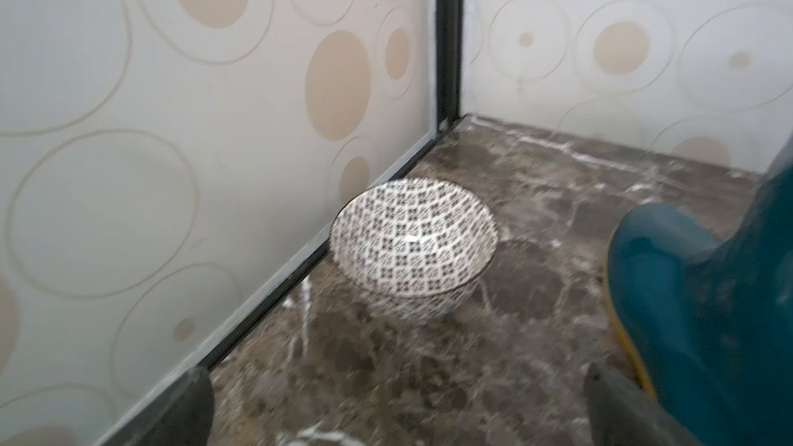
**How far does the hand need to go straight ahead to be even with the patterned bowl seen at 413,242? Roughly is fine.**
about 20 centimetres

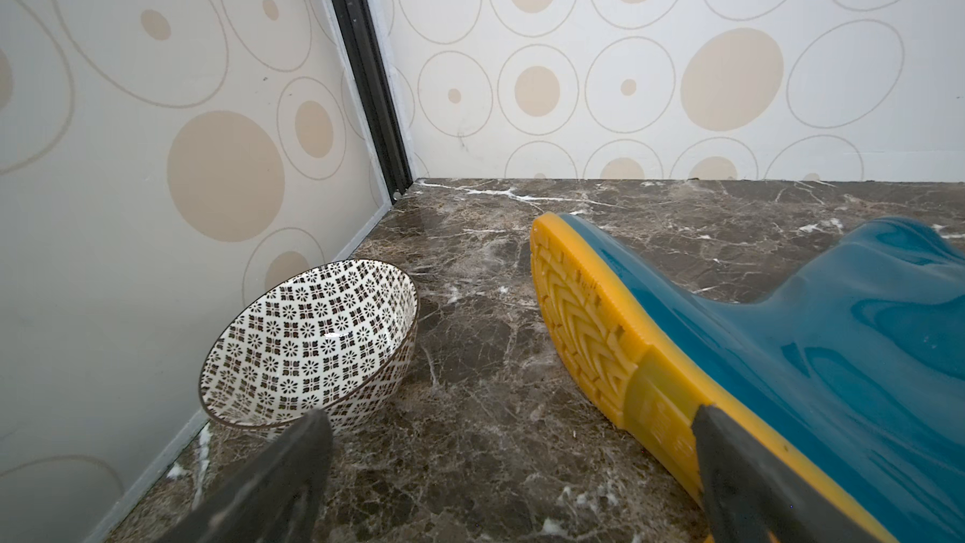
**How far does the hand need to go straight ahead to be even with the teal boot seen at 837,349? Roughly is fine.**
about 7 centimetres

